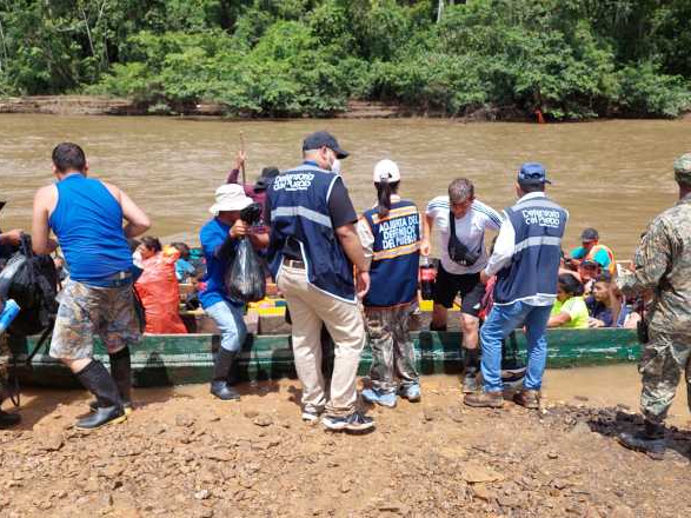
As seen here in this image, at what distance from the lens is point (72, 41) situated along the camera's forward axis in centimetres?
3884

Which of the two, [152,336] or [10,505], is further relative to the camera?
[152,336]

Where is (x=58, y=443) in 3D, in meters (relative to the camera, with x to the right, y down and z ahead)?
(-1.66, 1.07, 4.25)

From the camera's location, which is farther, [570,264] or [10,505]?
[570,264]

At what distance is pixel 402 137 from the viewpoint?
80.6 feet

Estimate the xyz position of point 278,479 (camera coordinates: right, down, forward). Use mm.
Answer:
(-366, 1211, 3966)

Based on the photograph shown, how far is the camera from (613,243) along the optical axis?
11.7 metres

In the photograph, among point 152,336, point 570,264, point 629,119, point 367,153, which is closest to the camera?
point 152,336

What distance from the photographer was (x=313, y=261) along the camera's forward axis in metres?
4.08

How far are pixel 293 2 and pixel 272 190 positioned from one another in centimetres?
3604

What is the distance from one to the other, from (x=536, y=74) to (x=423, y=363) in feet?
79.6

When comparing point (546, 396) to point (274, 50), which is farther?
point (274, 50)

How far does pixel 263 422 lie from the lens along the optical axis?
15.1 feet

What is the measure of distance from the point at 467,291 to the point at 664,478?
1.81 m

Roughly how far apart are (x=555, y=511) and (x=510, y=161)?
17120 mm

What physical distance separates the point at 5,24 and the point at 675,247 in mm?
43217

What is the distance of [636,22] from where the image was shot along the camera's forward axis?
3199cm

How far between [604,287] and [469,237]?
8.31ft

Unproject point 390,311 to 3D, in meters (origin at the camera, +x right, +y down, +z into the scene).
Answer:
(0.30, 0.35, 4.79)

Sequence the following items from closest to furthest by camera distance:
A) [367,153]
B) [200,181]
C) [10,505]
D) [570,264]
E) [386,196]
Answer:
1. [10,505]
2. [386,196]
3. [570,264]
4. [200,181]
5. [367,153]

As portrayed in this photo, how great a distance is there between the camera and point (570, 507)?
3.70 m

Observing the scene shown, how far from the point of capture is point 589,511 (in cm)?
368

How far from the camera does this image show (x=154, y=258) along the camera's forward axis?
5.93 meters
